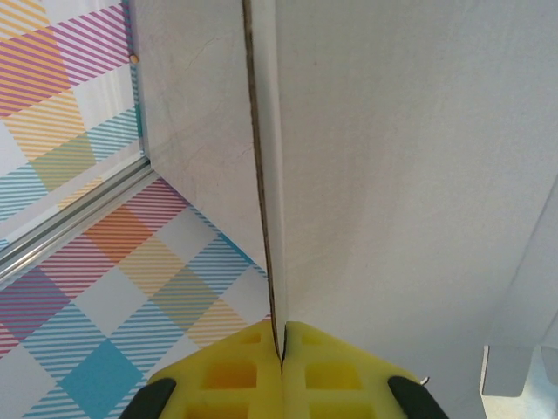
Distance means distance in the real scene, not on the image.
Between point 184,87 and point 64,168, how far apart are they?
260 mm

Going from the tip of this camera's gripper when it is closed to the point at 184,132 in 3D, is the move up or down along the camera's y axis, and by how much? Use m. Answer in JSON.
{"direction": "up", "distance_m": 0.145}

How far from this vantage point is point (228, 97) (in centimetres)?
37.2

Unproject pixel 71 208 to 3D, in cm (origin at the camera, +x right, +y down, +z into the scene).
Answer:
(-36.4, -0.5, 60.8)

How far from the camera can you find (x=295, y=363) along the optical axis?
6.8 cm

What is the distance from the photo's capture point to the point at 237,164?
44.7 cm

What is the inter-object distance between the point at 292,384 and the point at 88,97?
0.516 m

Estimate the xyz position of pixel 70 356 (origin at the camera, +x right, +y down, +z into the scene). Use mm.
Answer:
(-322, 229, 534)

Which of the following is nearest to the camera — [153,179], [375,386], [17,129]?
[375,386]

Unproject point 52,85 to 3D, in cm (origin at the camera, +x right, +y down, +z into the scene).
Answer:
(-26.9, -15.2, 41.1)

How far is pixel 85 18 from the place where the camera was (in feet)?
1.256

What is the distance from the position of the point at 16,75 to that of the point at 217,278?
428mm

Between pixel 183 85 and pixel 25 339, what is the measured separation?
46.2 cm

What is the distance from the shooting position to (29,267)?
572 millimetres

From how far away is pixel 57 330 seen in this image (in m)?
0.545

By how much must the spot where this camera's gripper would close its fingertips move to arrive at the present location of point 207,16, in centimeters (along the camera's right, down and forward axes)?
(-6.4, -21.6, 22.4)

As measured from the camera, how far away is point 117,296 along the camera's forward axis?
0.590m

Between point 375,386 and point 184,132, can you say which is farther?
point 184,132

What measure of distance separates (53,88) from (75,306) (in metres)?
0.350

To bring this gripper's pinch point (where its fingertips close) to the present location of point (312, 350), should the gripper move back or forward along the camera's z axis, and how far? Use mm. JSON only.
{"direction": "back", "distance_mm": 19}

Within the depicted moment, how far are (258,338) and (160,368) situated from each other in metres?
0.562

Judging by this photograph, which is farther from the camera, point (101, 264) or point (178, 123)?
point (101, 264)

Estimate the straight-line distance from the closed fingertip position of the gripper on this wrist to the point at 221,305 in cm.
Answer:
56.2

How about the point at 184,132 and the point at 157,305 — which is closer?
the point at 184,132

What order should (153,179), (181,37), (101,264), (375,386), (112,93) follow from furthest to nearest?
(153,179), (101,264), (112,93), (181,37), (375,386)

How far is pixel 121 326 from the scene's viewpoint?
0.572 meters

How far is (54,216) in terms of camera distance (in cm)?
59.2
